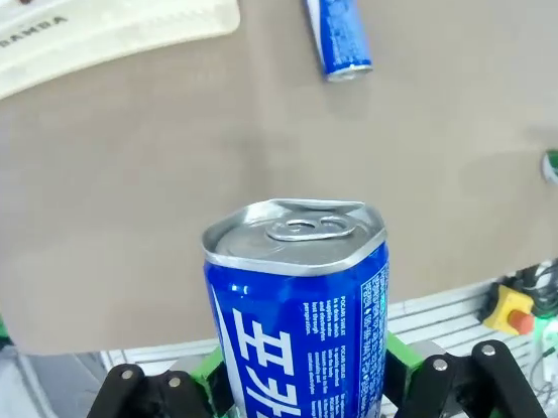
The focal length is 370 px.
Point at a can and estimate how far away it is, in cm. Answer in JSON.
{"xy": [300, 328], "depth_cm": 8.5}
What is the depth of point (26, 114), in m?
0.355
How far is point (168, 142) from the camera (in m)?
0.381
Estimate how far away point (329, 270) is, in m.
0.083
